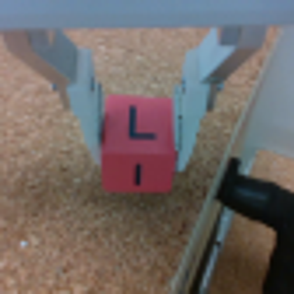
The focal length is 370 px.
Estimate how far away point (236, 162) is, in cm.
27.4
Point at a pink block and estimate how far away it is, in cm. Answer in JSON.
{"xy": [138, 152], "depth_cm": 17.2}
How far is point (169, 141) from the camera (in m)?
0.177
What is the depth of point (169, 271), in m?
0.182
